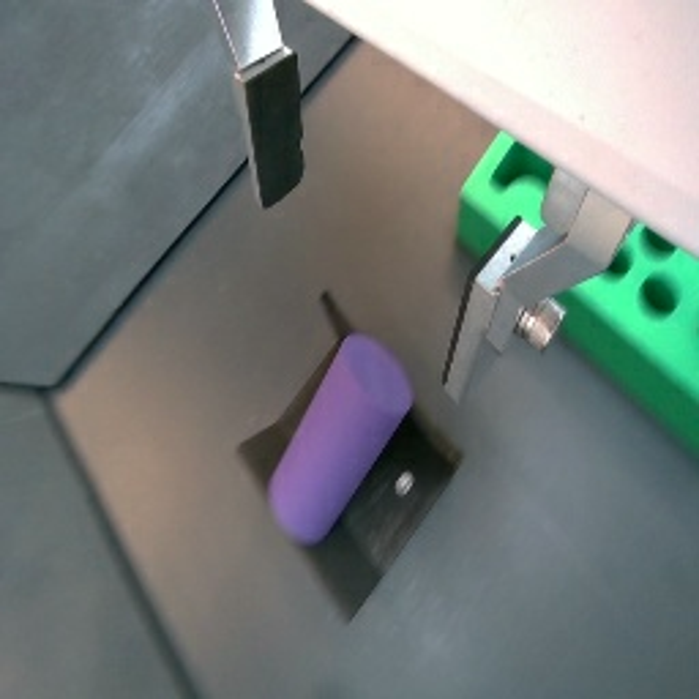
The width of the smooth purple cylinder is 0.05 m.
